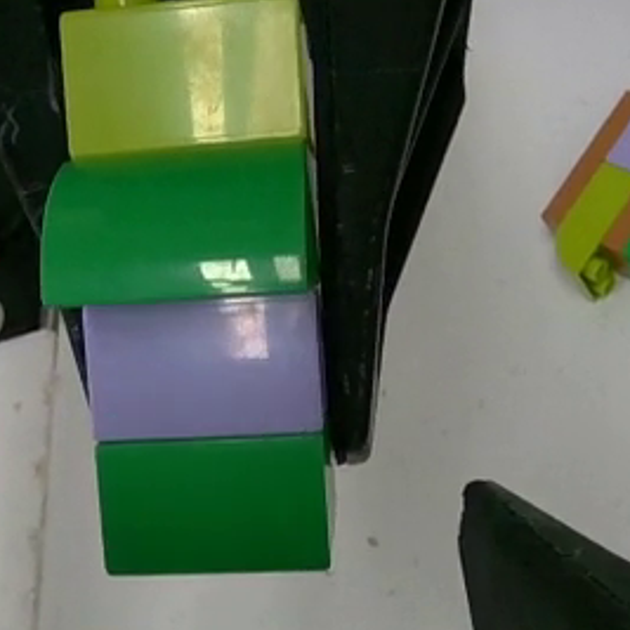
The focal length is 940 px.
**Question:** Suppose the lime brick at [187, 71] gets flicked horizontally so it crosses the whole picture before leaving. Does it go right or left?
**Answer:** right

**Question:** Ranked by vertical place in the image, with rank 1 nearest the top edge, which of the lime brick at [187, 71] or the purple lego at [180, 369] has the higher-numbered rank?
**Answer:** the purple lego

